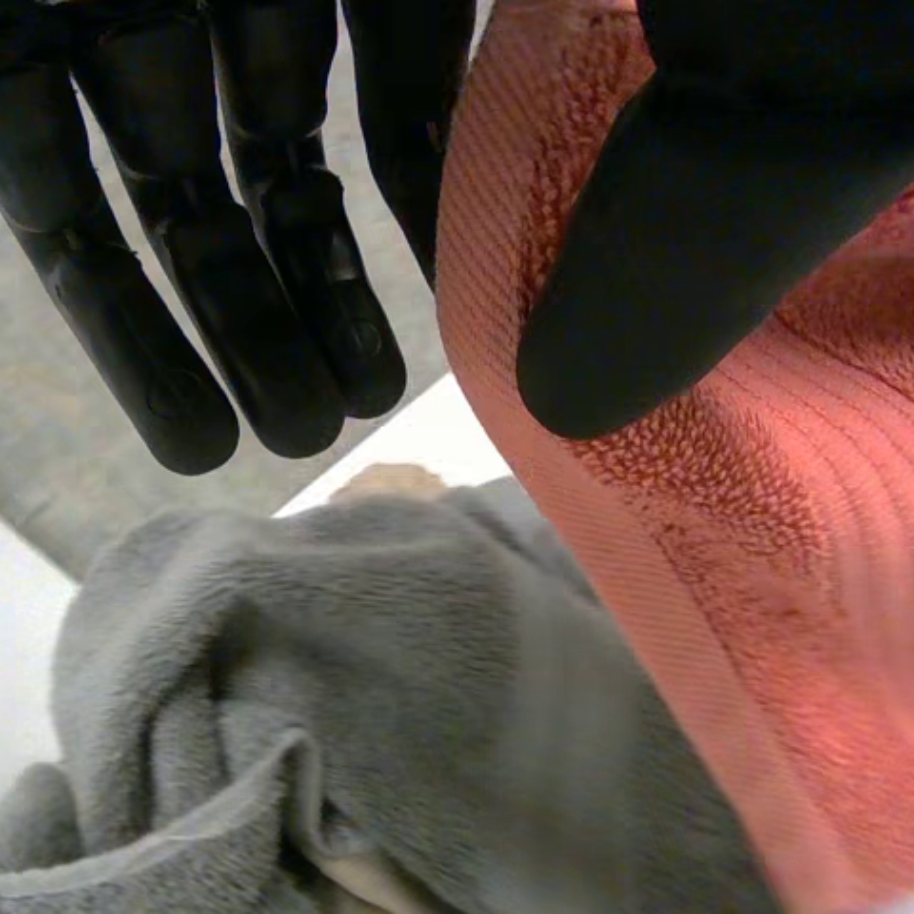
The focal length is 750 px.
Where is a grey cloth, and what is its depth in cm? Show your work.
Location: (400, 680)
Edge pixels: (342, 505), (342, 855)
Span in the image = 855 - 505 = 350 px
Physical span ≈ 11.4 cm
Depth = focal length · physical span / span in the image = 750 · 11.4 / 350 = 24.4 cm
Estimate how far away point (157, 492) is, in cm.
64.6
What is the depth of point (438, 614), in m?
0.24
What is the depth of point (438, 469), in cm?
60.8
